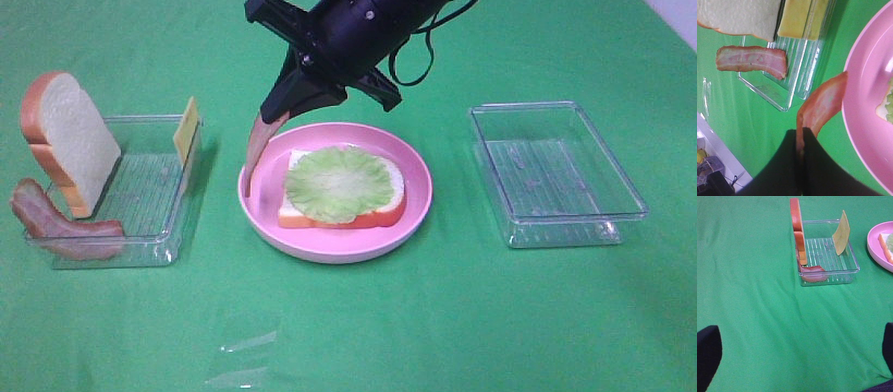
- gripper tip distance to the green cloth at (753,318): 30.2 centimeters
